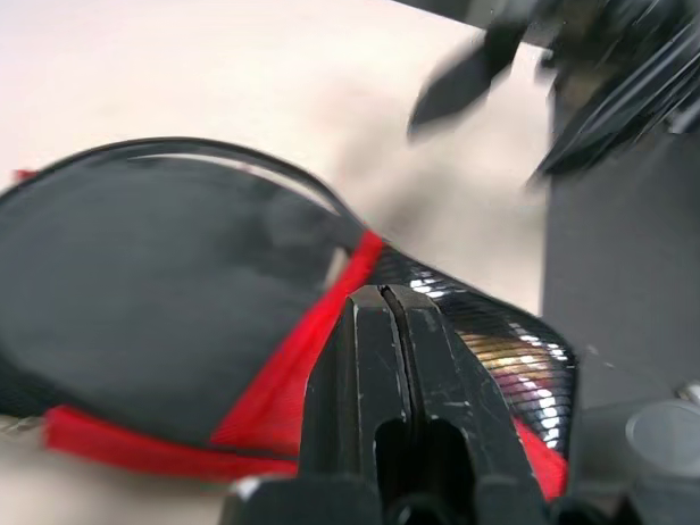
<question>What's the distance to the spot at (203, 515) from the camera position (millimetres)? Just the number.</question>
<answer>152</answer>
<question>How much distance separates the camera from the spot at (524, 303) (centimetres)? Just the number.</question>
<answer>25.8</answer>
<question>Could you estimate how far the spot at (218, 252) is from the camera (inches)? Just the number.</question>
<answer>8.7</answer>
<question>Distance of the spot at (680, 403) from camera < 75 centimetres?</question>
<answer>yes</answer>
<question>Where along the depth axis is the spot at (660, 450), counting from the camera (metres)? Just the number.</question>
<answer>0.314</answer>
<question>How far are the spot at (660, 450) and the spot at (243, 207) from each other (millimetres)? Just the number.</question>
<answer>329</answer>
